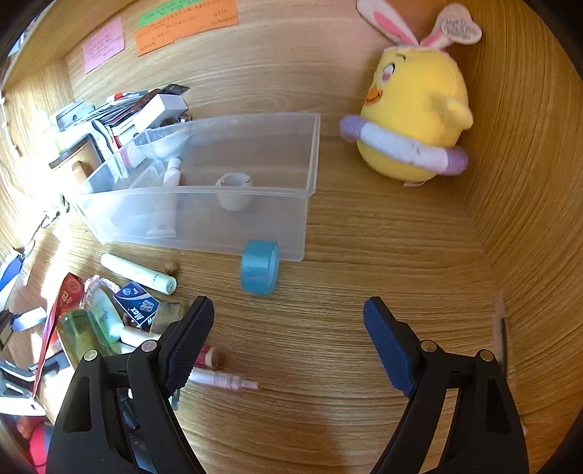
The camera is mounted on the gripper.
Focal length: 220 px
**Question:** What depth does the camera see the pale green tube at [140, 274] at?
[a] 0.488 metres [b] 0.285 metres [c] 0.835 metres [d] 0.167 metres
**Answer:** d

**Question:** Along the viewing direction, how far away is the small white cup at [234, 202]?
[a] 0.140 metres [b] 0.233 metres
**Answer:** a

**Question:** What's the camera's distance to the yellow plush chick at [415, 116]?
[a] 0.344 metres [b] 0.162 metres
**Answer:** b

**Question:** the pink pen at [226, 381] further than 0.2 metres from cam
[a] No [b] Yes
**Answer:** a

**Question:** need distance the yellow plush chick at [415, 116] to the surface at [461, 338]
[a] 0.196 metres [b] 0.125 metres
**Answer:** a

